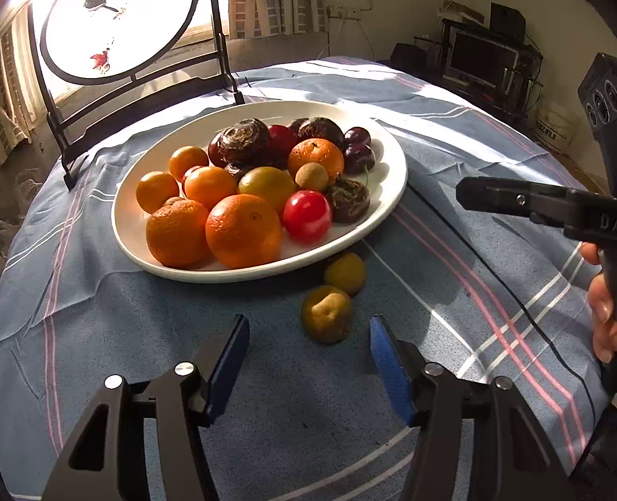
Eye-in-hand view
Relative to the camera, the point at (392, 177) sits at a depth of 18.0cm.
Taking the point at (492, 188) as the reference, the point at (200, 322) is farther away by 3.4cm.
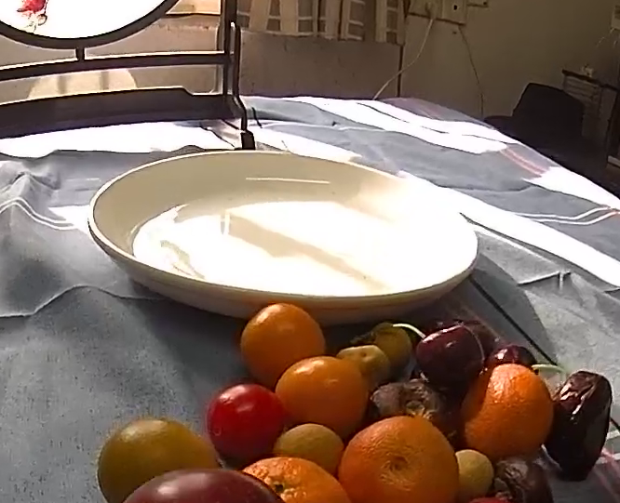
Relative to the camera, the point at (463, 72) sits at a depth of 156.0cm.
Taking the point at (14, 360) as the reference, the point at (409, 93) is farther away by 125.3cm.
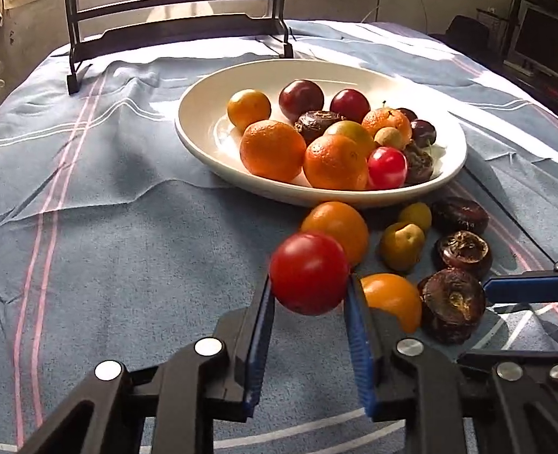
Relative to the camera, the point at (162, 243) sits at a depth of 19.4cm.
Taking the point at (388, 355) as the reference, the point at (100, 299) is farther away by 8.5cm.
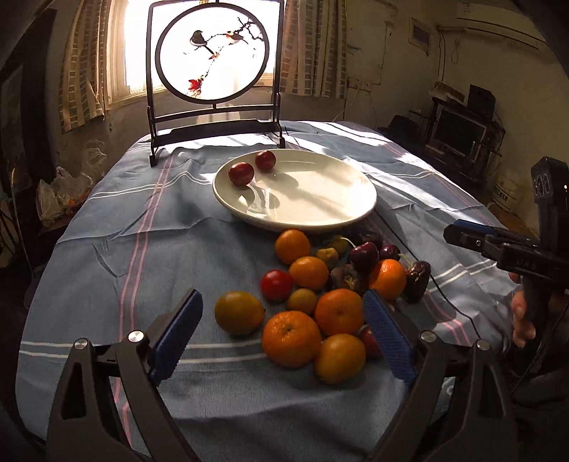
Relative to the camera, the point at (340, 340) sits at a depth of 14.2cm.
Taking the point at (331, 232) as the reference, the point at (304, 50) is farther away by 56.5cm.
